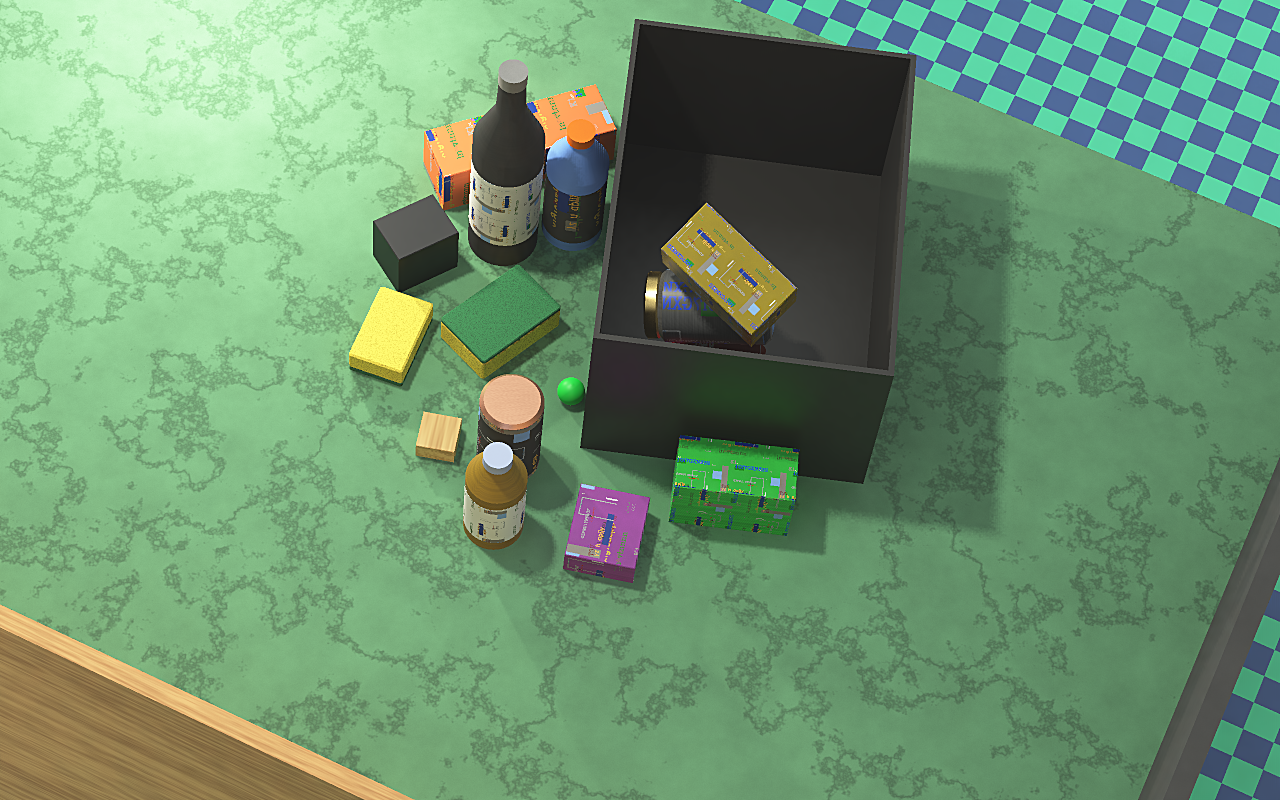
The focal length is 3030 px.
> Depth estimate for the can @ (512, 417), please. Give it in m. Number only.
3.06
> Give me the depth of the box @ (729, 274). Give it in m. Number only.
3.05
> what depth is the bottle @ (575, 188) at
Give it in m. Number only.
3.21
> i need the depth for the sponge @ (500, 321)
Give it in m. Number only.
3.21
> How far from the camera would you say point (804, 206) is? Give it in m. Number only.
3.36
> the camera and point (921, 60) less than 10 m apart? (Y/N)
Y
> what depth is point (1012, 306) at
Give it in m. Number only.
3.32
